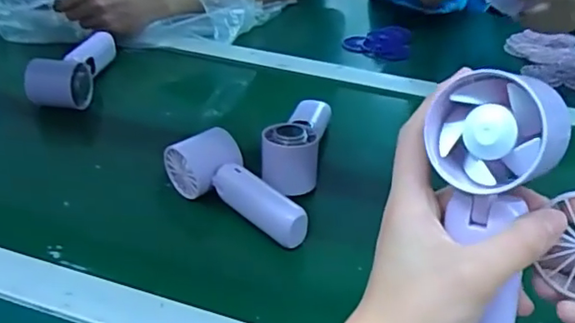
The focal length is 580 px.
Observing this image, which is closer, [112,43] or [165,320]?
[165,320]

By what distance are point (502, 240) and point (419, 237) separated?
3.7 cm

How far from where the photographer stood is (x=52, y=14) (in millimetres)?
865

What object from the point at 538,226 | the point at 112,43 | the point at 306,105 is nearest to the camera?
the point at 538,226

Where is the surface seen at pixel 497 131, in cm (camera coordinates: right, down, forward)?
(9.3, -1.3, 25.3)

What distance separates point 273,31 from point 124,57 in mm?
262

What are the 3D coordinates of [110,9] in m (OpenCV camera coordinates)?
(-0.236, -0.203, 0.812)

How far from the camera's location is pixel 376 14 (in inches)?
40.97

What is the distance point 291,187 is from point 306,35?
543 millimetres

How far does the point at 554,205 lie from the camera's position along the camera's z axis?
264 mm

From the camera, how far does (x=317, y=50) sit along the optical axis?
1.049 metres

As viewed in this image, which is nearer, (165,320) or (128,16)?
(165,320)

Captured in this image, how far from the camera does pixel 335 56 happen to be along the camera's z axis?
1.064 meters

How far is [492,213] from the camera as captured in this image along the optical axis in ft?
0.868

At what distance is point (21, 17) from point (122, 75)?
0.482ft

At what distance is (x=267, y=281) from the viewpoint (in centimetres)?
54.7

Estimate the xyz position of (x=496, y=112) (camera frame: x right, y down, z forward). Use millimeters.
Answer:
(93, -22, 254)

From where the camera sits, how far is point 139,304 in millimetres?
453

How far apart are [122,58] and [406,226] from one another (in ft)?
2.203

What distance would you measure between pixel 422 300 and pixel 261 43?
756 mm

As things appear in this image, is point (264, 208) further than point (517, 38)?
No

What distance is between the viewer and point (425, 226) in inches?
10.43

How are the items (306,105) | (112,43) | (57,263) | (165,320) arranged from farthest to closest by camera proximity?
(112,43)
(306,105)
(57,263)
(165,320)
